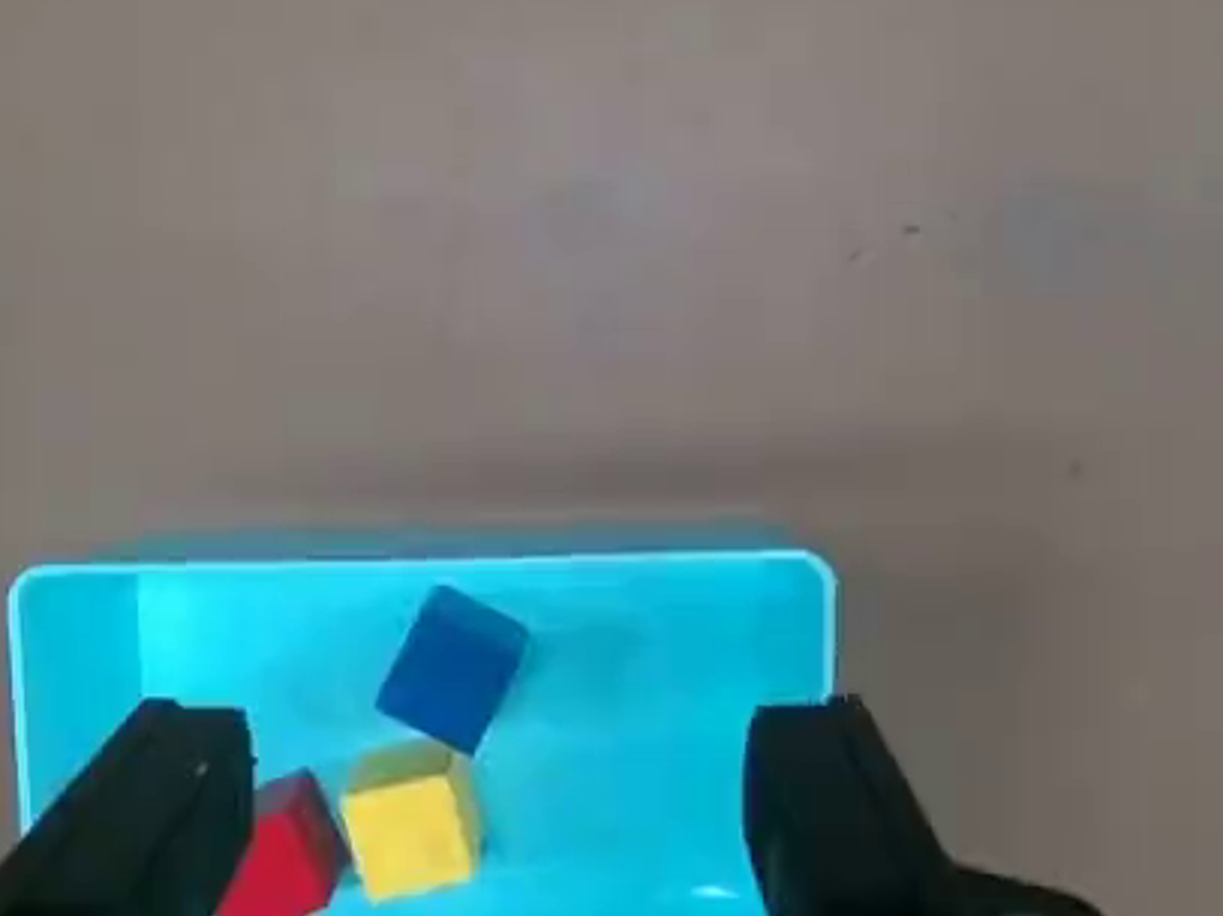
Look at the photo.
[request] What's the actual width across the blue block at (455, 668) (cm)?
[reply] 4.8
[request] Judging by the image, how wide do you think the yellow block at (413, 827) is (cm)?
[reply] 5.6
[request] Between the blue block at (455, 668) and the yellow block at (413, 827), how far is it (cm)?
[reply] 7.0
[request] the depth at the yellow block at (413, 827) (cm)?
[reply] 49.7
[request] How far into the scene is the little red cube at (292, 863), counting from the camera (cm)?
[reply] 50.1
